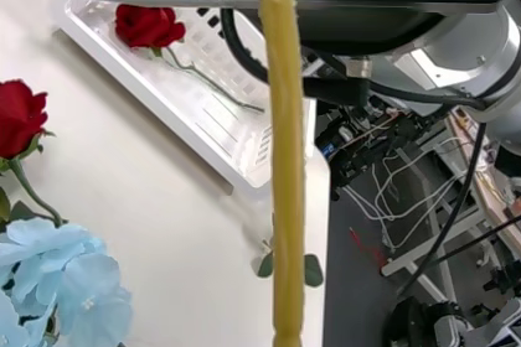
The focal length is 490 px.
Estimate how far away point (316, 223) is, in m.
0.830
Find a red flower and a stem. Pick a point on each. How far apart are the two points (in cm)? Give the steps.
Red flower: pixel (21, 115), depth ~ 37.7 cm
Stem: pixel (25, 184), depth ~ 39.8 cm
Gap in the image plane ~ 5.6 cm
Depth gap = 39.8 - 37.7 = 2.1 cm
Total distance = sqrt(gap in the image plane**2 + depth gap**2) = sqrt(5.6**2 + 2.1**2) = 6.0 cm
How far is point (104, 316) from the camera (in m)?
0.301
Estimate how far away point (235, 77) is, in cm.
85.1
